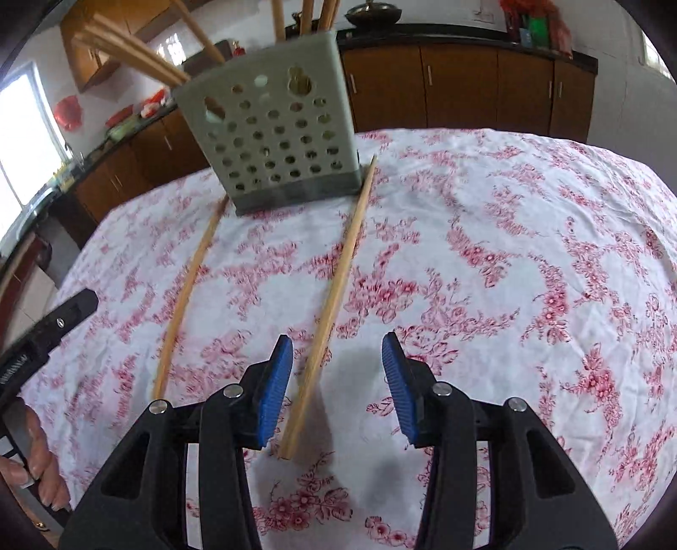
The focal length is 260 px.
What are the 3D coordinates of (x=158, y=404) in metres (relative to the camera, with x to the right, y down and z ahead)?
(-0.059, 0.043, 0.063)

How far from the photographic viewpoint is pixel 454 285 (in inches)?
5.56

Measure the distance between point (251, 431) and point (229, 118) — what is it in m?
0.196

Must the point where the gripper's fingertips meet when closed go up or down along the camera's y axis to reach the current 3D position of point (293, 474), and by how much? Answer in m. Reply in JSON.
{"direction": "down", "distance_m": 0.056}

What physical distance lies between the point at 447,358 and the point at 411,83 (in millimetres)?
1298

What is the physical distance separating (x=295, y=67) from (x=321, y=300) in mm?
154

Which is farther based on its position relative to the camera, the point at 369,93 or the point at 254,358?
the point at 369,93

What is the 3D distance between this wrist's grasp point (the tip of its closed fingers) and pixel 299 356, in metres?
0.023

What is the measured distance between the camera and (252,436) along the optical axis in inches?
2.47

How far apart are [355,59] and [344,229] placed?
1.183m

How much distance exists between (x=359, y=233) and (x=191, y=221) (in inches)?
7.69

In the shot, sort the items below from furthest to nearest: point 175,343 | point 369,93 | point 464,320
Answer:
1. point 369,93
2. point 175,343
3. point 464,320

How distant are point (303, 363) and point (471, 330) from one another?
90mm

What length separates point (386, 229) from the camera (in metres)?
0.182

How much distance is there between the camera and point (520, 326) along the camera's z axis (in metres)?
0.115

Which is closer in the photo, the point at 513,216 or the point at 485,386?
the point at 485,386

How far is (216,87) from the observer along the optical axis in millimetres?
134

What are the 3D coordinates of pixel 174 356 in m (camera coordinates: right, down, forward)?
(-0.112, 0.056, 0.148)

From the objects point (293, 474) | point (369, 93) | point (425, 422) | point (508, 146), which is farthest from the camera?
point (369, 93)

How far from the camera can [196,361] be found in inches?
5.63

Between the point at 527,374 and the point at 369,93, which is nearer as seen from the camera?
the point at 527,374

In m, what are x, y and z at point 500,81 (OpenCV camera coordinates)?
(0.804, -0.960, 0.833)

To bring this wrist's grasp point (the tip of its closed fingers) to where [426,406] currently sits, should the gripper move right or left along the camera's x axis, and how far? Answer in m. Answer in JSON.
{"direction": "right", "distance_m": 0.027}

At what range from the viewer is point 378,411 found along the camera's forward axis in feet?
0.354

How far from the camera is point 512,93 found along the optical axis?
2.820 ft

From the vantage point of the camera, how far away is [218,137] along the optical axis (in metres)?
0.170

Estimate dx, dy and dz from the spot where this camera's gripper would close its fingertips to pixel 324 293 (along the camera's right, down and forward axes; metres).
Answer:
(-0.009, -0.025, 0.027)
